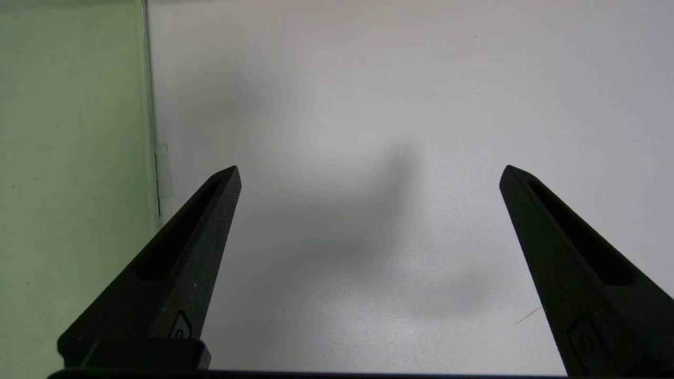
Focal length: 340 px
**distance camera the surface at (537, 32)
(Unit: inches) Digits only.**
8.4

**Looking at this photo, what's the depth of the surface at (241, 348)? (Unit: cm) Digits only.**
18.5

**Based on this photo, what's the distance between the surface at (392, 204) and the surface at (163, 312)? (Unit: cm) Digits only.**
14.7

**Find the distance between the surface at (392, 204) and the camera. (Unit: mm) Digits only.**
197

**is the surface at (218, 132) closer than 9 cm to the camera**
Nope.

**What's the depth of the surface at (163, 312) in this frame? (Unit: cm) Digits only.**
6.6

